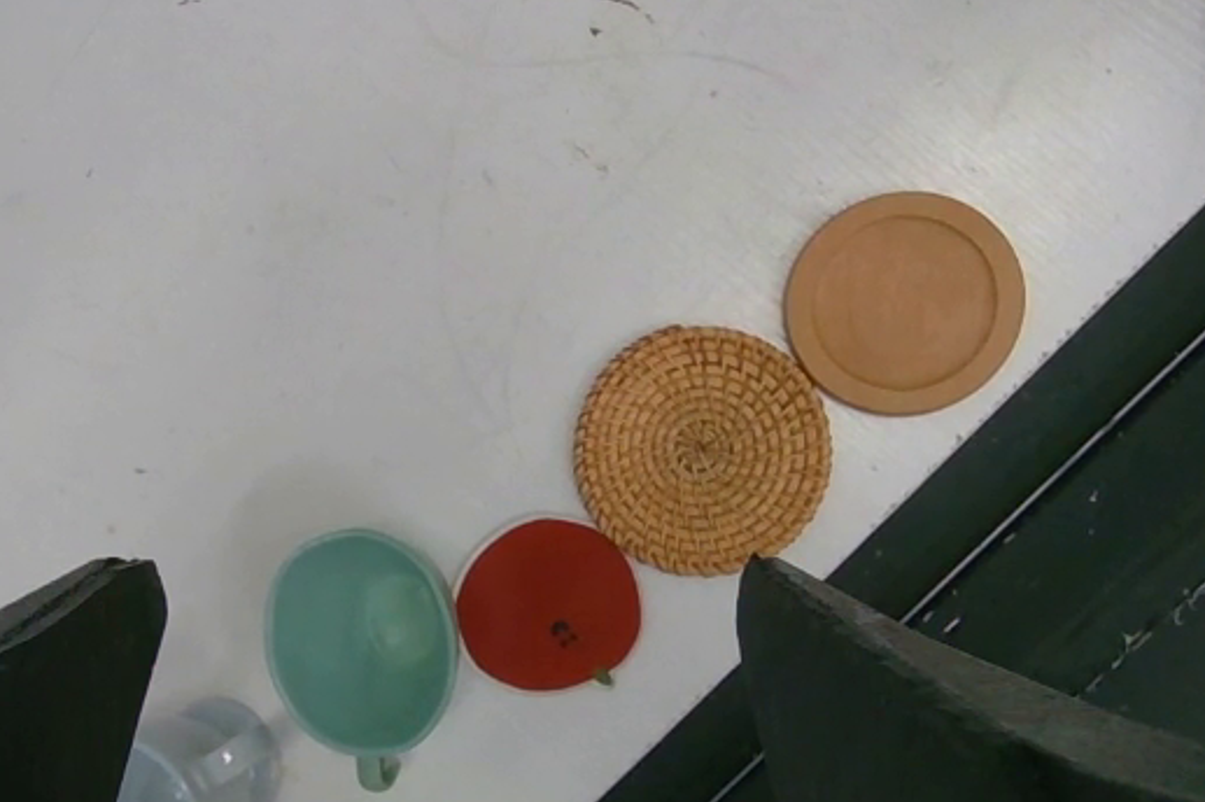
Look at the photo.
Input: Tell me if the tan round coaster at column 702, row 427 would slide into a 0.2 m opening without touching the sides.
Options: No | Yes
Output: Yes
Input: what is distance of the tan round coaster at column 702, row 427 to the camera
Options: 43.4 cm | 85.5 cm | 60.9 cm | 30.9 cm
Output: 43.4 cm
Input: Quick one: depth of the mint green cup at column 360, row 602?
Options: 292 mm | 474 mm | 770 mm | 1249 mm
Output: 474 mm
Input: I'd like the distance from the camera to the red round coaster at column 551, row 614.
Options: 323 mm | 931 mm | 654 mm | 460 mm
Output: 460 mm
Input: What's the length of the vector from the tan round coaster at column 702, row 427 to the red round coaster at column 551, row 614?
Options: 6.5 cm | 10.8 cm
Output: 10.8 cm
